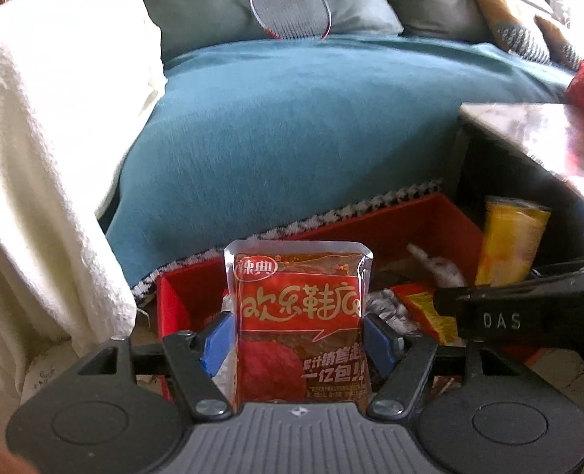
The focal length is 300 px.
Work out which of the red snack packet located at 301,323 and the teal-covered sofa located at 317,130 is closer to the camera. The red snack packet
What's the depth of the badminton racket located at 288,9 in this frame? Around 575 millimetres
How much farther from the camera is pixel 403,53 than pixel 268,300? Around 300 millimetres
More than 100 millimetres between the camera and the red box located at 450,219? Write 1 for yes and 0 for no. 1
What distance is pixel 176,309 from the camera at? Around 238 millimetres
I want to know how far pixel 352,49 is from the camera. Around 480 millimetres
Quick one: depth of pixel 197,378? Around 70 millimetres
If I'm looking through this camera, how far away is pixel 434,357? Around 81 millimetres
